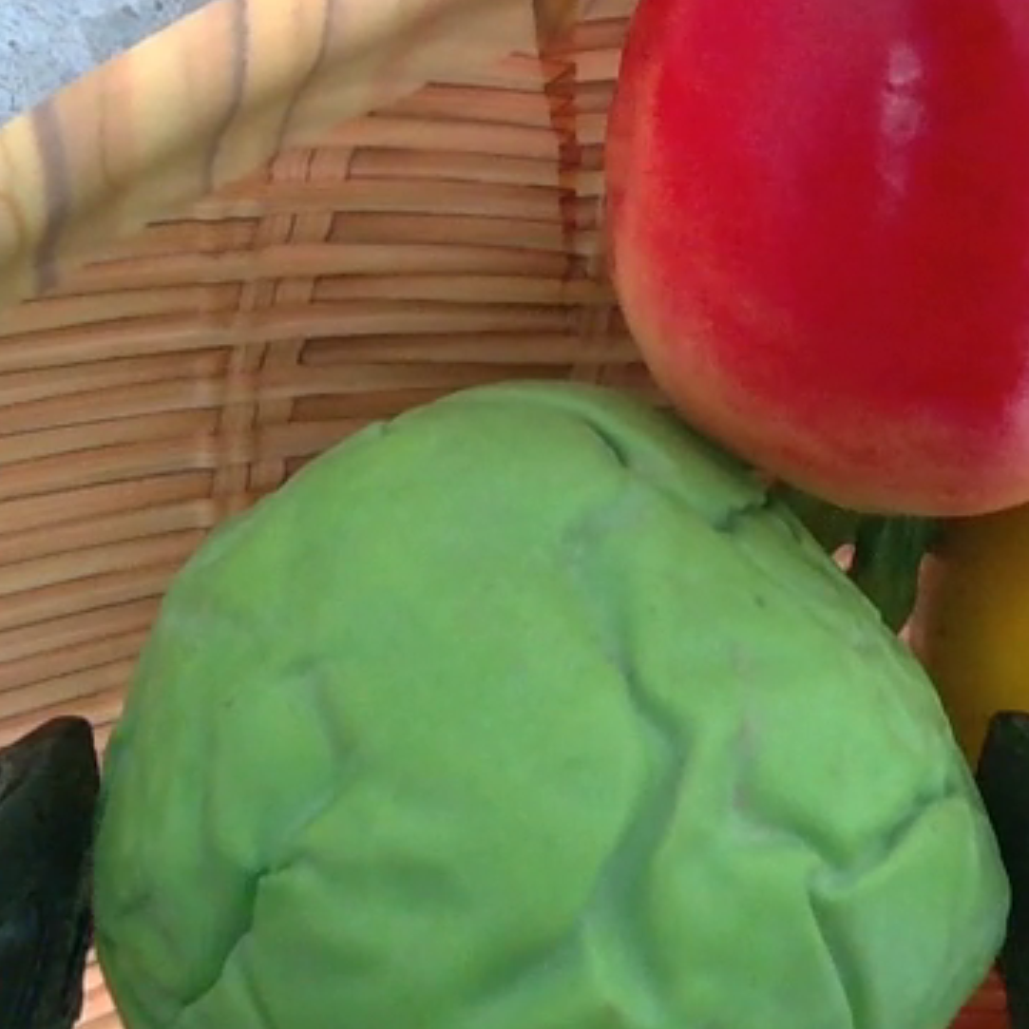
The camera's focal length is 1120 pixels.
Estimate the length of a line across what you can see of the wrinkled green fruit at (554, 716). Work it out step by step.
True size ≈ 6.0 cm
Edge pixels: (123, 716), (944, 716)
Size in the image = 944 - 123 = 821 px
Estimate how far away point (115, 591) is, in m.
0.106
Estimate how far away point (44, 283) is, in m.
0.085
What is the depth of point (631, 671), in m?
0.071
